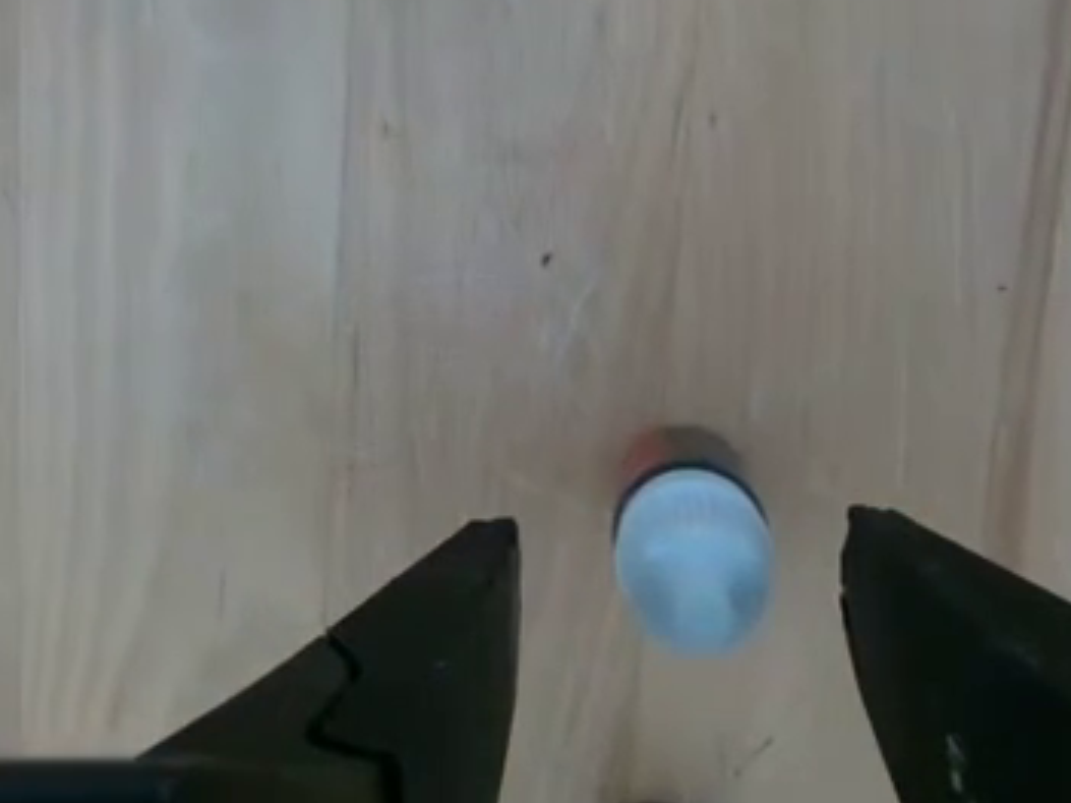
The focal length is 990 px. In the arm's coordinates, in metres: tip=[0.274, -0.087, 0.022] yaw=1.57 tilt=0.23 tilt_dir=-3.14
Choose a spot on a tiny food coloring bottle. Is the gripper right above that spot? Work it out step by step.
Tiny food coloring bottle: pixel (688, 554)
Going straight down, the gripper lands at: (673, 537)
Error right in the picture ~ 0.002 m
Error up in the picture ~ -0.001 m
Picture right, in the arm's axes = (cos(yaw), sin(yaw)) = (cos(1.57), sin(1.57)) = (0.001, 1.000)
Picture up, in the arm's axes = (-sin(yaw), cos(yaw)) = (-1.000, 0.001)
Move = error right * picture right + error up * picture up = 0.002 * (0.001, 1.000) + (-0.001) * (-1.000, 0.001) = (0.001, 0.002) m
New position = tip + move = (0.274, -0.087) + (0.001, 0.002) = (0.275, -0.085) m
Distance to move = sqrt(0.001**2 + 0.002**2) = 0.002 m
Lined up (within 0.02 m)? 0.002 < 0.02, so yes
